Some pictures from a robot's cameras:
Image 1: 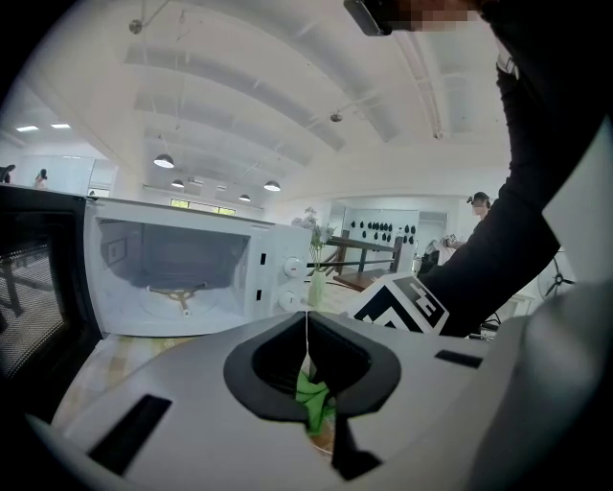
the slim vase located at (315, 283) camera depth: 49.0 centimetres.
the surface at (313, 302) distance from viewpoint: 48.9 centimetres.
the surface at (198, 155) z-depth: 368.5 centimetres.
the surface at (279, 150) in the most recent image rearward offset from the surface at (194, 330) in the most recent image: 362.6 centimetres.
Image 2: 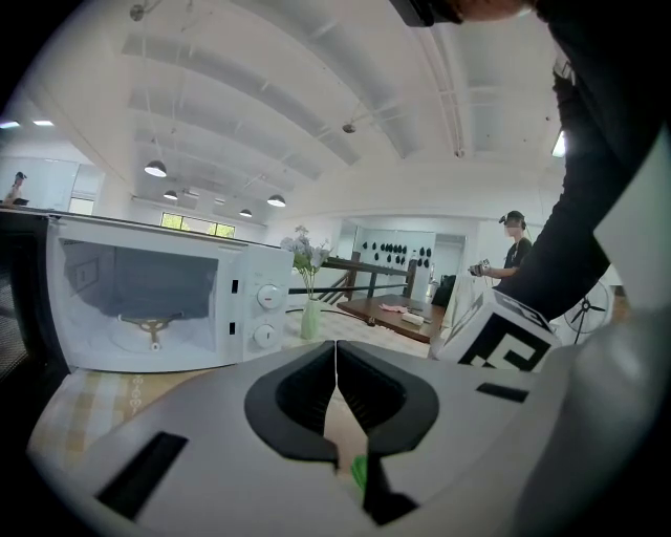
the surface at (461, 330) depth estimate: 9.4 centimetres.
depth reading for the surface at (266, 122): 246.4 centimetres.
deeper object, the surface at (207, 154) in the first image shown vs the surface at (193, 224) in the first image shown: The surface at (207, 154) in the first image shown.
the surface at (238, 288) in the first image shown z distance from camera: 30.8 centimetres.
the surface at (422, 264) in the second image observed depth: 425.8 centimetres.
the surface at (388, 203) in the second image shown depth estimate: 320.3 centimetres.
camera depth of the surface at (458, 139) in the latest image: 183.5 centimetres.
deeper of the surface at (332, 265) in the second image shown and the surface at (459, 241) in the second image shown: The surface at (459, 241) in the second image shown.
